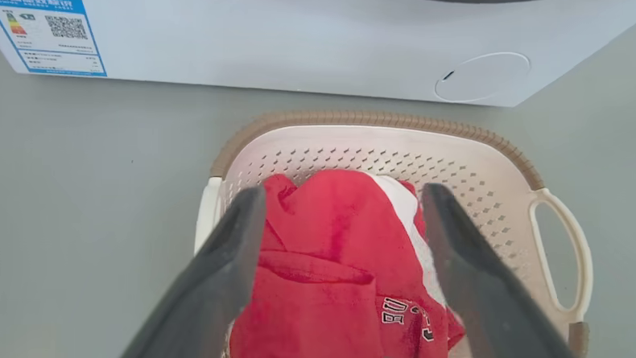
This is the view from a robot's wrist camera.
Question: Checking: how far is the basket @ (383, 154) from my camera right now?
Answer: approx. 36 cm

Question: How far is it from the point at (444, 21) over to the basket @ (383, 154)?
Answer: approx. 13 cm

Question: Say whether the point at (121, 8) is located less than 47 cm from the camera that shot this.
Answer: yes

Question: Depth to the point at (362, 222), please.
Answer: approx. 35 cm

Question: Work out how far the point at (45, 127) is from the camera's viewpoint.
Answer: approx. 38 cm

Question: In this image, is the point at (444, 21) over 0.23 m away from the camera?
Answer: yes

